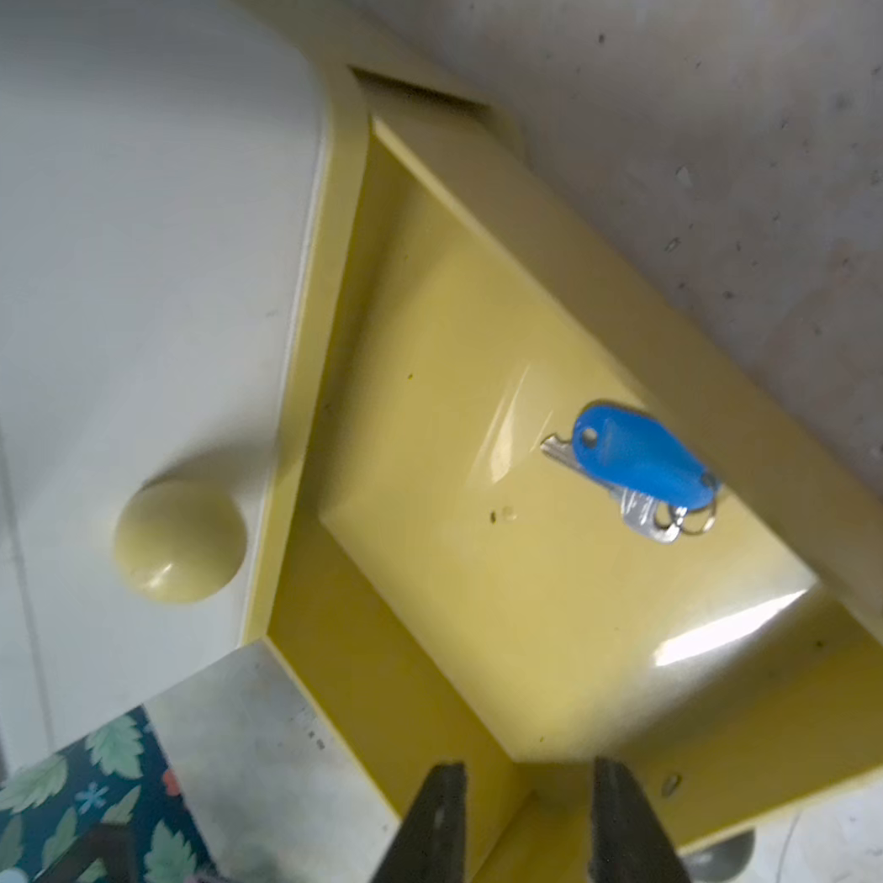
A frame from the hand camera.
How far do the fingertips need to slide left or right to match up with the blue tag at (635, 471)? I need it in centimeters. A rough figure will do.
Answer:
4cm right
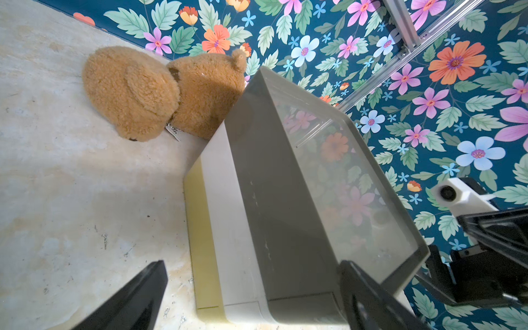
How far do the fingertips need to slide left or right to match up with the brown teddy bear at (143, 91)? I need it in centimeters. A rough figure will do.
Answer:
14cm left
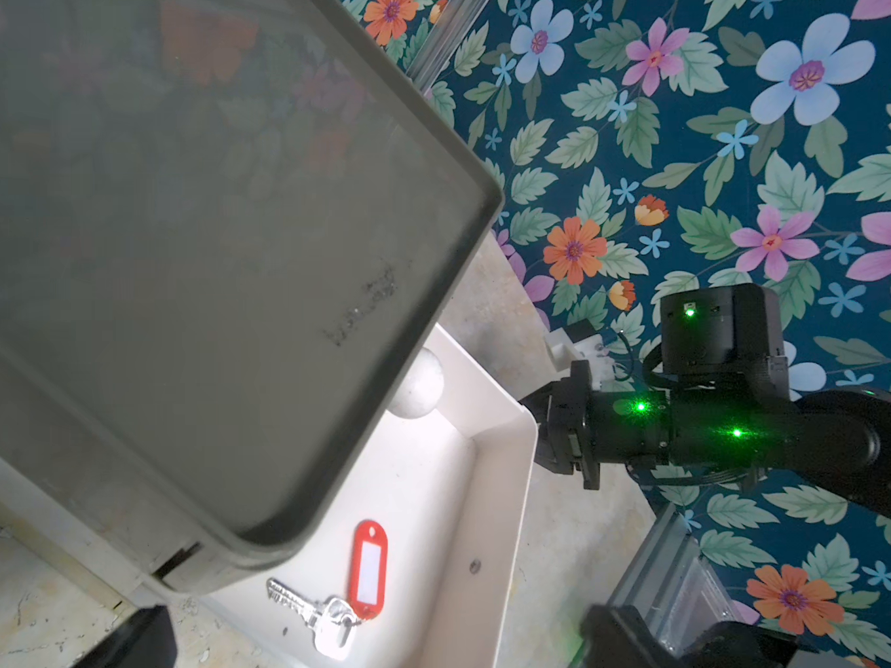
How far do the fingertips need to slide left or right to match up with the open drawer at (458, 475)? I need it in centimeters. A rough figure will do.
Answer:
5cm right
